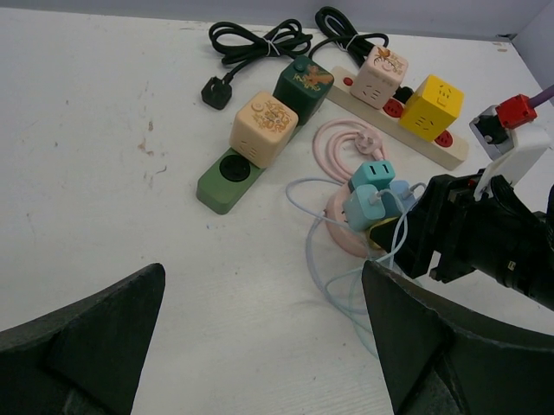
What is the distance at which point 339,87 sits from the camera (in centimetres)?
51.0

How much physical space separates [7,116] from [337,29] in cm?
51.9

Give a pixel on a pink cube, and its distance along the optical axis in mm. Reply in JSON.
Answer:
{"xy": [383, 73], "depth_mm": 455}

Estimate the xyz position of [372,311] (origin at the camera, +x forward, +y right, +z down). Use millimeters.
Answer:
(132, 35, 40)

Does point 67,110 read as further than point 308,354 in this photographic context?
Yes

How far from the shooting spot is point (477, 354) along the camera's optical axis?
64 mm

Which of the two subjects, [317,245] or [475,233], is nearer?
[475,233]

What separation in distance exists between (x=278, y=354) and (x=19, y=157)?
35.5 centimetres

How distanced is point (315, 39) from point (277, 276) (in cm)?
42.8

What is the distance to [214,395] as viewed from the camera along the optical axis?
0.32m

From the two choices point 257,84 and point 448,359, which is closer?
point 448,359

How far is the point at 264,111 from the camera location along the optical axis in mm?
371

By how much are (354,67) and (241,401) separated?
0.53 m

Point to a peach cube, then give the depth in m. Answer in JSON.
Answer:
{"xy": [264, 128], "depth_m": 0.362}

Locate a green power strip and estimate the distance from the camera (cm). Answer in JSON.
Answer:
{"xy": [227, 177], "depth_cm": 39.3}

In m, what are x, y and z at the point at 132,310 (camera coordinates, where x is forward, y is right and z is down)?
(0.115, -0.051, 0.035)

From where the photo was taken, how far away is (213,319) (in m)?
0.35

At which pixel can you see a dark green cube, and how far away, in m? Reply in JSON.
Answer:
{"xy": [302, 86], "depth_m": 0.405}

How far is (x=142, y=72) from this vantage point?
0.46 metres

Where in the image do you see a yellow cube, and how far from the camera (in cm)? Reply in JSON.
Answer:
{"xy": [437, 105], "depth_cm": 45.6}

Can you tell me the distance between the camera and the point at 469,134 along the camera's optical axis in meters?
0.59

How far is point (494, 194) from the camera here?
272 mm

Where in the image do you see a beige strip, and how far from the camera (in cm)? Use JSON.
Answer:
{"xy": [454, 151], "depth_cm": 51.5}
